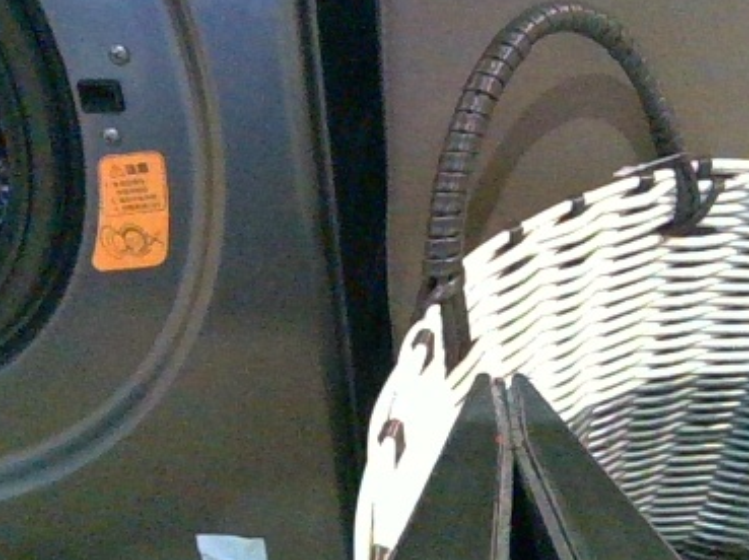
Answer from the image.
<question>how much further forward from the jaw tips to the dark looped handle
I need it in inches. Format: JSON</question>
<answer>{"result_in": 7.9}</answer>
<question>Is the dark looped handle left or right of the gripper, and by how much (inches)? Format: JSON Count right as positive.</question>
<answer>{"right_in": 1.5}</answer>
